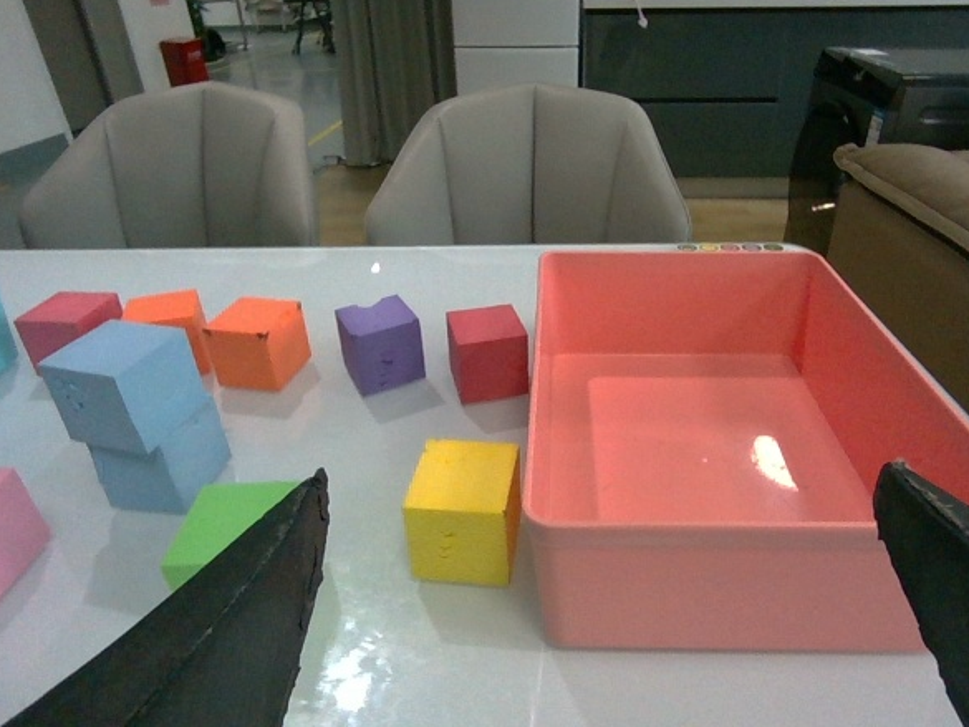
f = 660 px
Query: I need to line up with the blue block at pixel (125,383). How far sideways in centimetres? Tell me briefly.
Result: Should be 25.1 cm to the left.
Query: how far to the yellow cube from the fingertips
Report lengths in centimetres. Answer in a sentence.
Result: The yellow cube is 29.0 cm away.
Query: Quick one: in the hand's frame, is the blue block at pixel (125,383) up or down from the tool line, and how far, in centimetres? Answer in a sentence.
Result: Go 15.5 cm down.
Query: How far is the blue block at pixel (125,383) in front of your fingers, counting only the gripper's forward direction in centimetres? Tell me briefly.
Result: 25.5 cm or so.
